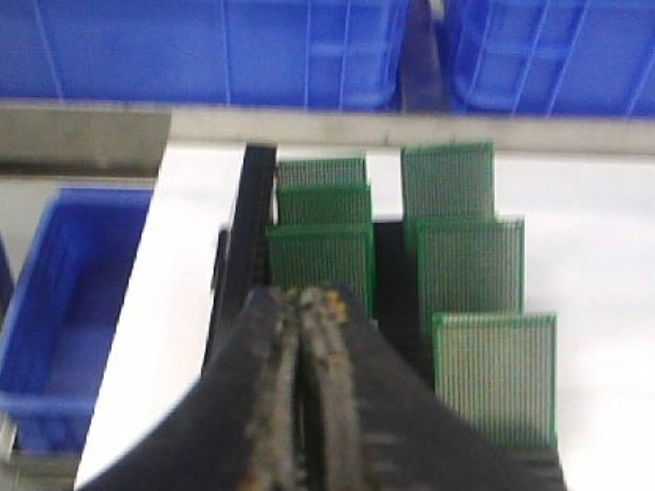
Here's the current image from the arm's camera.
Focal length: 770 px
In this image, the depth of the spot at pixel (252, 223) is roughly 44.0 centimetres.
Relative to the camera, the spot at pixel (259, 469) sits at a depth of 7.4 centimetres.
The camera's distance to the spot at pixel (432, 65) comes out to 67.1 centimetres.
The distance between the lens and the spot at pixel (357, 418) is 8.4 centimetres.
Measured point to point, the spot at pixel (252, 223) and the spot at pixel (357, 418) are 36.1 centimetres apart.
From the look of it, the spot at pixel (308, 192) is 47.1 centimetres from the camera.
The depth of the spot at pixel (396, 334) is 47.1 centimetres.
